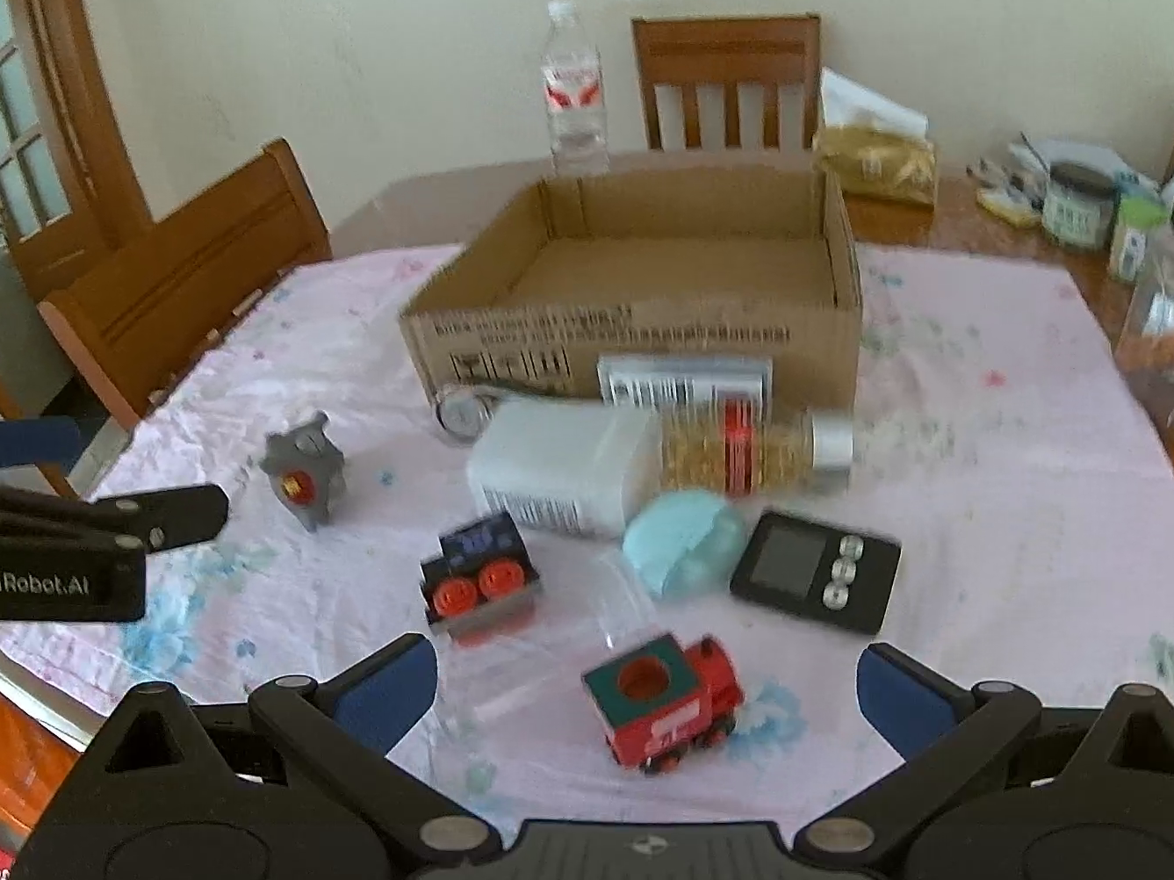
If the image is given a quarter turn clockwise, would the light blue lid at (x=685, y=545) end up below or above the dark blue toy train car at (x=480, y=576)? Format: JSON
Answer:
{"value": "below"}
Reading the scene left to right like a line of text, which comes first, the light blue lid at (x=685, y=545) or the dark blue toy train car at (x=480, y=576)? Format: JSON
Answer:
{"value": "the dark blue toy train car"}
Which way would a fan aimed from the grey toy at (x=307, y=475) at the gold bottle at (x=751, y=444) push the air, right or left as seen by the camera? Format: JSON
Answer:
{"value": "right"}
Would it be false to say the grey toy at (x=307, y=475) is to the left of the gold bottle at (x=751, y=444) from the camera's view? Format: JSON
Answer:
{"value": "no"}
